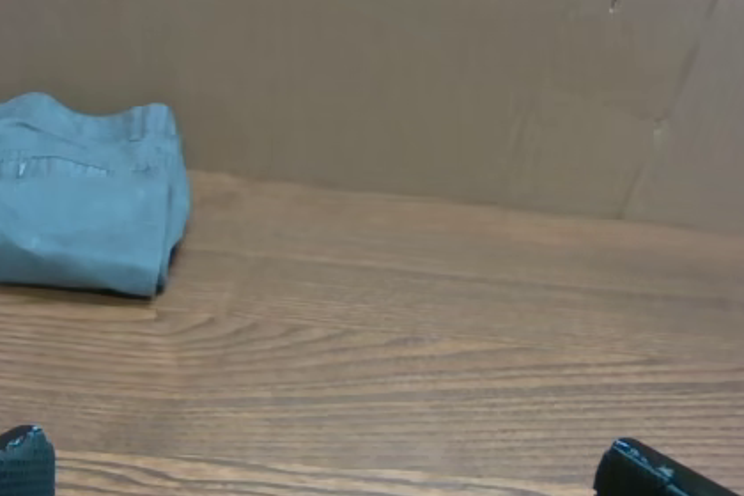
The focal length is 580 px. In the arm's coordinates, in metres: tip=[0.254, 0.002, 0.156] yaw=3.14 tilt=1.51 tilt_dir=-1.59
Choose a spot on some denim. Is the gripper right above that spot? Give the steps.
Denim: at (22, 192)
Going straight down, the gripper lands: below the picture
Error right in the picture ≈ -0.211 m
Error up in the picture ≈ 0.326 m
Picture right, in the arm's axes = (cos(yaw), sin(yaw)) = (cos(3.14), sin(3.14)) = (-1.000, 0.002)
Picture up, in the arm's axes = (-sin(yaw), cos(yaw)) = (-0.002, -1.000)
Move = error right · picture right + error up · picture up = -0.211 · (-1.000, 0.002) + 0.326 · (-0.002, -1.000) = (0.210, -0.326) m
New position = tip + move = (0.254, 0.002) + (0.210, -0.326) = (0.464, -0.324) m
Length of the move = √(0.210² + (-0.326)²) = 0.388 m
Lined up (within 0.02 m)? 0.388 ≥ 0.02, so no
